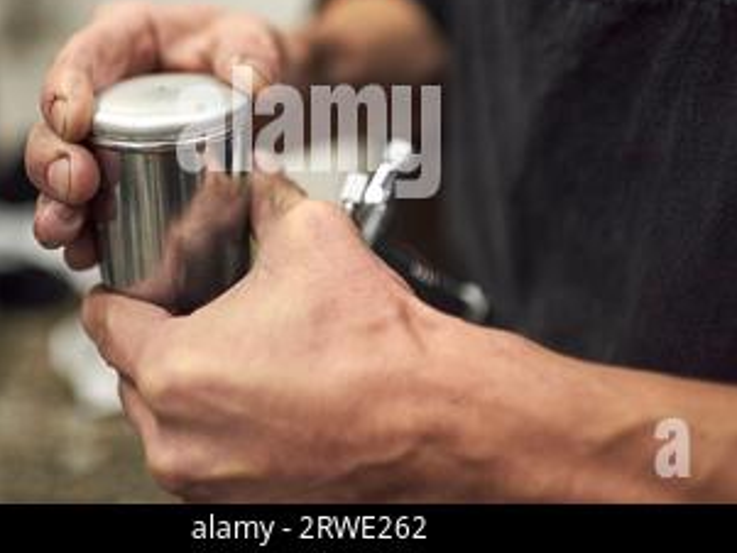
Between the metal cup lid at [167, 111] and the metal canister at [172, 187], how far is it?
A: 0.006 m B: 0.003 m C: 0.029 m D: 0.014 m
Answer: C: 0.029 m
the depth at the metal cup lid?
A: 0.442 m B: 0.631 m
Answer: B: 0.631 m
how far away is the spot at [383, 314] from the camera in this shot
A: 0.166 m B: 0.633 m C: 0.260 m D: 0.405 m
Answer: B: 0.633 m
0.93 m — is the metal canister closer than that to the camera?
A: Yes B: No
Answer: A: Yes
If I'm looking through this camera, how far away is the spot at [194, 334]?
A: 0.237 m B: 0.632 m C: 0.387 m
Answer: B: 0.632 m
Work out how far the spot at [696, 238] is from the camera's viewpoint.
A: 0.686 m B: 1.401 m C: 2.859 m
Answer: A: 0.686 m
